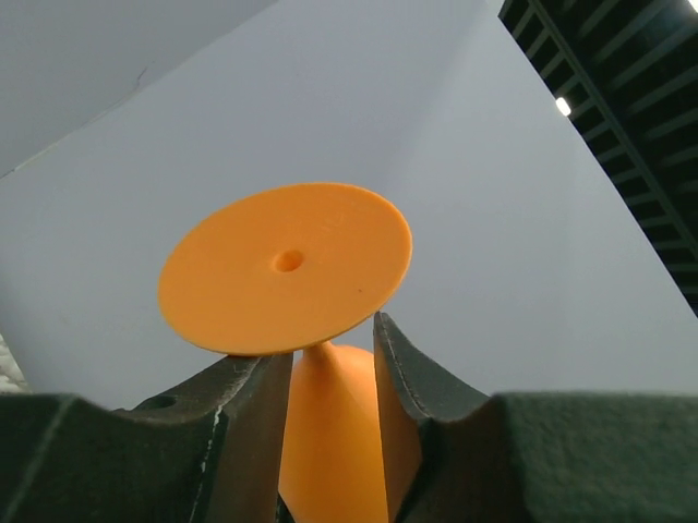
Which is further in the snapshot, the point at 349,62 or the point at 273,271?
the point at 349,62

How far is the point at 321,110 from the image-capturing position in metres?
0.678

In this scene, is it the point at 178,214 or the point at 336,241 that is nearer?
the point at 336,241

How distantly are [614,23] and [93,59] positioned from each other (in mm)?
2381

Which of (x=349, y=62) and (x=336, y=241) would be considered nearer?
(x=336, y=241)

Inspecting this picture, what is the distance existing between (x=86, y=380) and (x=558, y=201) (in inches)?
31.99

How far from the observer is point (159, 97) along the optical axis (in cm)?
70.8

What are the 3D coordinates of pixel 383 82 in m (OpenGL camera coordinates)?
(0.048, 0.290, -0.667)

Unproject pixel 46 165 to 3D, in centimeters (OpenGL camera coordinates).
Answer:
(-52.3, 17.4, -72.2)

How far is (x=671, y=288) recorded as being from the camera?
0.634m

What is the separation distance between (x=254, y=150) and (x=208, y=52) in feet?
0.598

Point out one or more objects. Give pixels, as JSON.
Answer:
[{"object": "wine glass", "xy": [286, 267]}]

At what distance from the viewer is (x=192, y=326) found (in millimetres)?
126

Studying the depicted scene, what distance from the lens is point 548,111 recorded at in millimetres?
643

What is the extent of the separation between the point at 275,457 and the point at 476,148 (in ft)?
2.057

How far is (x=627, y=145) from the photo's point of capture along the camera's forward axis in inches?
87.52

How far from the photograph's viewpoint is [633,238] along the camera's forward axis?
0.637 meters

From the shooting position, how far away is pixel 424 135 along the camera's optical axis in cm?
66.0
